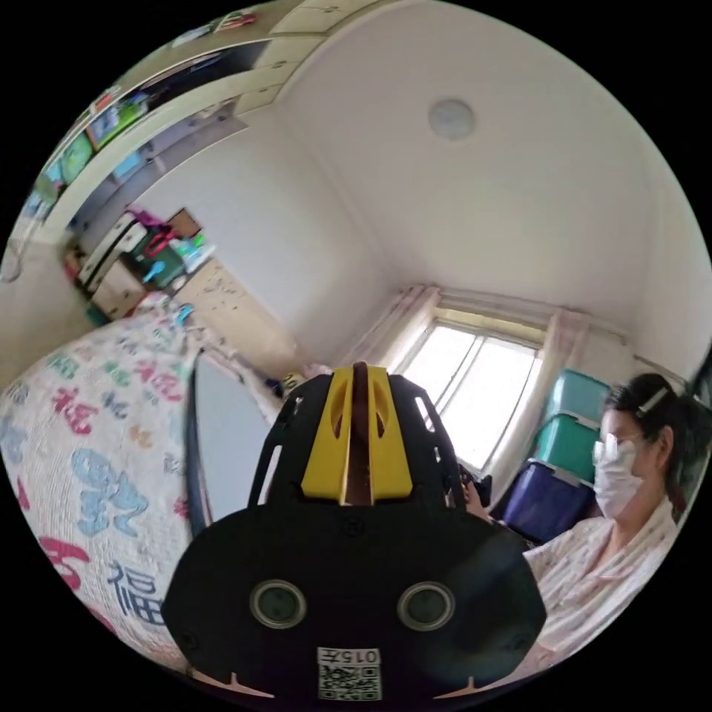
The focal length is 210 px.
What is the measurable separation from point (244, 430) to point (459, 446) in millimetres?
2456

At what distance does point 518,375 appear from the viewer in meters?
2.46

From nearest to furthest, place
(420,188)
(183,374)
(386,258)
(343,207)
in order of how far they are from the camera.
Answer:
(183,374) < (420,188) < (343,207) < (386,258)

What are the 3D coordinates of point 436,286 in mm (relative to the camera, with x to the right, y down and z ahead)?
(1489, -1435, 3621)

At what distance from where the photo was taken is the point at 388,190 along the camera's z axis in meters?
2.35

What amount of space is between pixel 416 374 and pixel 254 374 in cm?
253.8

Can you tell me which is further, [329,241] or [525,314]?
[329,241]

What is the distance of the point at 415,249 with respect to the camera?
3.13 meters

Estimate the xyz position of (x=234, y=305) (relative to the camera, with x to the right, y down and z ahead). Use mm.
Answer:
(-1745, -804, 2592)

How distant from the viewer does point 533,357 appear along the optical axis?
245.0 centimetres

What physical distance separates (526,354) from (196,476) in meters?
3.76

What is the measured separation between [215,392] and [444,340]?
3425mm

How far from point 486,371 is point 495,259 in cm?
163.5

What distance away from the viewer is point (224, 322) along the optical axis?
253.0cm

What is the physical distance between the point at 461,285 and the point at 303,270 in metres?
2.68

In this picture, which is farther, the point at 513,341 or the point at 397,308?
the point at 397,308

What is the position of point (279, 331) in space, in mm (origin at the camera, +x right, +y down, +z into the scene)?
(-1239, -490, 3163)

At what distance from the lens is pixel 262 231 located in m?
2.47

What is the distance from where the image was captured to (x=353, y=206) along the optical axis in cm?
295.2

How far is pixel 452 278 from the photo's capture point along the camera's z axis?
319.4cm

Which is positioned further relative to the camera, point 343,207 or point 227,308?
point 343,207

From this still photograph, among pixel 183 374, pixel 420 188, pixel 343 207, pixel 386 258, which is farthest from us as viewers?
pixel 386 258

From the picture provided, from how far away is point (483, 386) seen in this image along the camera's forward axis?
2.66m
